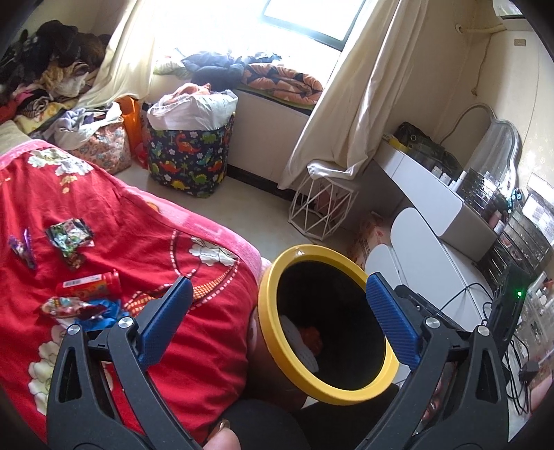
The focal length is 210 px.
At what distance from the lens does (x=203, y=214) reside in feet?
3.795

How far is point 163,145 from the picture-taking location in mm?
997

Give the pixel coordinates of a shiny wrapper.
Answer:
[71, 235]

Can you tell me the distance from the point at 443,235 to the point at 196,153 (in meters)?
1.144

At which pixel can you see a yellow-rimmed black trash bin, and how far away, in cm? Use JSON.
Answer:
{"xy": [267, 301], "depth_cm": 23.2}

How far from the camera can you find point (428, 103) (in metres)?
1.037

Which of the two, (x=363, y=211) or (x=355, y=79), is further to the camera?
(x=363, y=211)

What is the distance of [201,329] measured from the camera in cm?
21.8

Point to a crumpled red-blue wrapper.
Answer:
(80, 308)

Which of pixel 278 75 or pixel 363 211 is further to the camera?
pixel 363 211

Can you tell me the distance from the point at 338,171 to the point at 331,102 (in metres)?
0.413

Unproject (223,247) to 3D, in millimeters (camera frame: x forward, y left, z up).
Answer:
(336, 85, -44)

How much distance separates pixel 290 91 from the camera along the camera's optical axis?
119.1 cm

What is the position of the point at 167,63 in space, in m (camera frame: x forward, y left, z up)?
(1.125, 0.826, 1.185)

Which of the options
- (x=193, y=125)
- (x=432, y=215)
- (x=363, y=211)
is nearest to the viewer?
(x=432, y=215)

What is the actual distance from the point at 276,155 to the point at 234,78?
61.0cm

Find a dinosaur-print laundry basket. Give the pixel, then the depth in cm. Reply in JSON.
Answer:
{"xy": [189, 156], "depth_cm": 103.5}

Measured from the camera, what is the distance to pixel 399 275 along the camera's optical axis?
648 millimetres

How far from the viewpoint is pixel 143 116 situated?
4.083 feet

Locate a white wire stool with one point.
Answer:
(322, 208)

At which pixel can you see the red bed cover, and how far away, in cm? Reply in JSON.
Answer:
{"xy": [145, 222], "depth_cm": 28.9}

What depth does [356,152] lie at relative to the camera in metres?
1.099

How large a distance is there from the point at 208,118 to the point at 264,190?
74.6 centimetres
